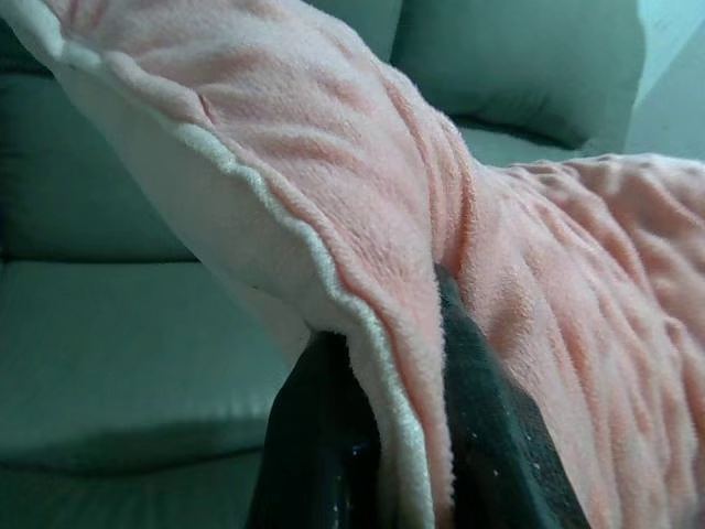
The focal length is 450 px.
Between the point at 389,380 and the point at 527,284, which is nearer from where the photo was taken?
the point at 389,380

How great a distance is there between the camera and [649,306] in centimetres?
15.1

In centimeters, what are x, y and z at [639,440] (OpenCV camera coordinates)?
(7.0, 4.4, 11.4)

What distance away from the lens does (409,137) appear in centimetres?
10.7

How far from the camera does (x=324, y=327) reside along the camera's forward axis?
68 mm

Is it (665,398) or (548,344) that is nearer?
(548,344)

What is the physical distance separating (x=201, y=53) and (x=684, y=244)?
185mm

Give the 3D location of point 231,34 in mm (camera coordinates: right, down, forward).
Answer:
(-29, -52, 100)

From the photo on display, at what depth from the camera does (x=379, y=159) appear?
8.8cm

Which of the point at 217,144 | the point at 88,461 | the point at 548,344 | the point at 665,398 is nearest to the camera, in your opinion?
the point at 217,144

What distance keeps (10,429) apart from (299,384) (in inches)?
19.18

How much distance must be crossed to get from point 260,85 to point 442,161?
4.7 cm

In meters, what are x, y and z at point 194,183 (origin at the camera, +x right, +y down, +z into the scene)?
(-0.031, -0.016, 0.084)

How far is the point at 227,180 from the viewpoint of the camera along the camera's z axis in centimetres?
7.7

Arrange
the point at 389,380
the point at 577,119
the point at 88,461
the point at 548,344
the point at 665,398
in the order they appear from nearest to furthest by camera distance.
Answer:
the point at 389,380
the point at 548,344
the point at 665,398
the point at 88,461
the point at 577,119

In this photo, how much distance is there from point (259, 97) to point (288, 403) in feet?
0.197

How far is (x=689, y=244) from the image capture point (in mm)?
177

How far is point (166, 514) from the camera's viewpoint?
40.5 cm

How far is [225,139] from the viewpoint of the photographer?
8.2 centimetres

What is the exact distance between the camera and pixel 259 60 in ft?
0.311

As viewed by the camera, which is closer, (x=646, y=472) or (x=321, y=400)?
(x=321, y=400)

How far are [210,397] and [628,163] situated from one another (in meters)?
0.455

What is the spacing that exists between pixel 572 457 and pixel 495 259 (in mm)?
45
